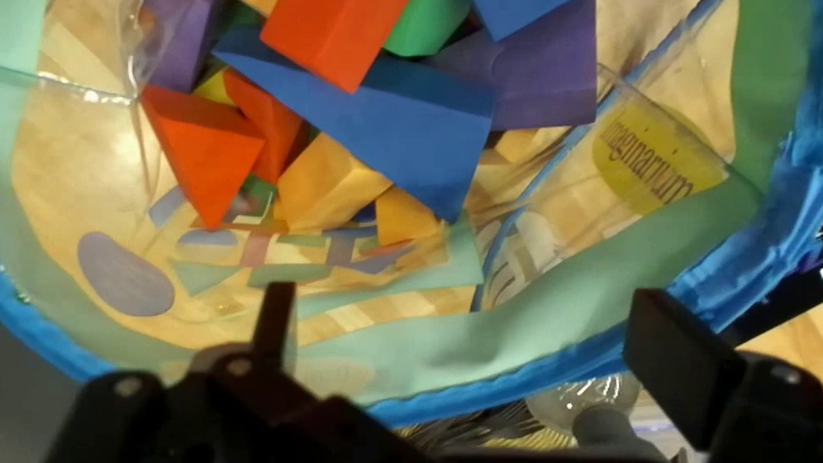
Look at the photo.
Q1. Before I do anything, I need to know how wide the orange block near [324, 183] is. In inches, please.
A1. Somewhere near 1.9 inches.

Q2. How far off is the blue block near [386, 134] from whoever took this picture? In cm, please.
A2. Its depth is about 31.1 centimeters.

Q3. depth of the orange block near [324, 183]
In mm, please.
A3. The orange block near [324, 183] sits about 353 millimeters away.

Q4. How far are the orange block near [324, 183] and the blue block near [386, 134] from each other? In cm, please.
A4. It comes to 5.8 centimeters.

